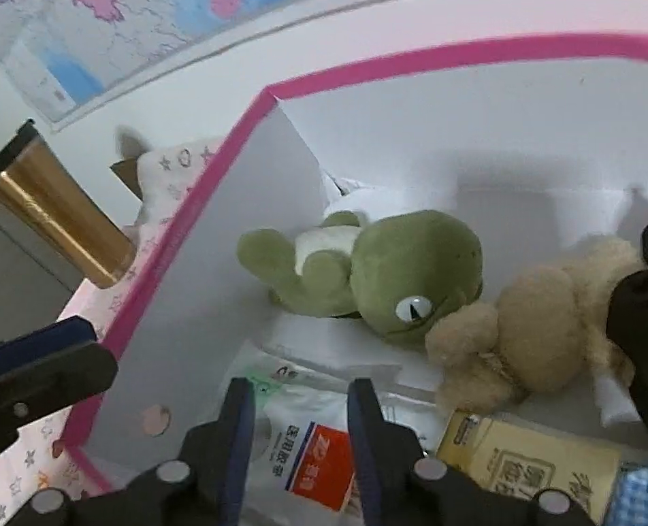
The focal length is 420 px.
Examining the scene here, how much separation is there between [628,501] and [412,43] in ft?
0.856

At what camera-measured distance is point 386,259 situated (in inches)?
7.36

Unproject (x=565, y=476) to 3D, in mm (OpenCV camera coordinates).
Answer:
(86, 72, 114)

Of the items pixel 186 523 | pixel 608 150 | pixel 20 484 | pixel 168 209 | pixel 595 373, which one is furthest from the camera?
pixel 168 209

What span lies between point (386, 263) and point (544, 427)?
102mm

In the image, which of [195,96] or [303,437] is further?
[195,96]

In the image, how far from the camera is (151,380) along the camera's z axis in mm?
190

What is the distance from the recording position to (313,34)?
0.851ft

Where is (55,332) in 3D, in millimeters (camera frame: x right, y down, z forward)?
(-112, 28, 148)

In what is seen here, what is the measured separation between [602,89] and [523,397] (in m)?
0.151

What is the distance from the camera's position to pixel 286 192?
27.1cm

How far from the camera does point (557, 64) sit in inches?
6.37

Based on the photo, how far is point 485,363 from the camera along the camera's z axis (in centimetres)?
16.7

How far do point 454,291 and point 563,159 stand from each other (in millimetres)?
111

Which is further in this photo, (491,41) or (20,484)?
(20,484)

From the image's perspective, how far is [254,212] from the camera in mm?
249

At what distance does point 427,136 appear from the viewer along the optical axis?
9.33 inches

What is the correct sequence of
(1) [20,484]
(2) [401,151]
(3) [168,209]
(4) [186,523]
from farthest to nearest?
(3) [168,209]
(1) [20,484]
(2) [401,151]
(4) [186,523]

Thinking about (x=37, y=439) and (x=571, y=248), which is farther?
(x=37, y=439)

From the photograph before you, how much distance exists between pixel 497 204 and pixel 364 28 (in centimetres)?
13.9

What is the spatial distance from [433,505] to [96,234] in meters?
0.424

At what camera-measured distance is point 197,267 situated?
21.5 centimetres

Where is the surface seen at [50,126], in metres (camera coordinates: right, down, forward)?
(-0.455, -0.240, 0.573)
